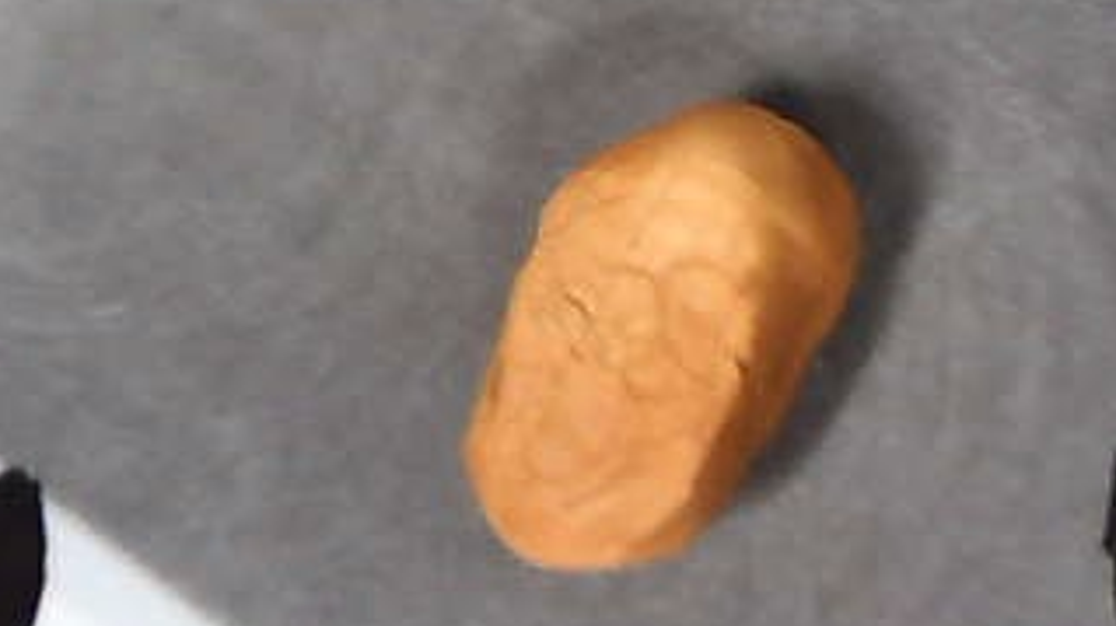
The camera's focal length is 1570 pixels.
The orange-brown potato located at <669, 330> is roughly 54 millimeters across.
Based on the photo, the length of the orange-brown potato located at <669, 330> is estimated at 90 millimeters.
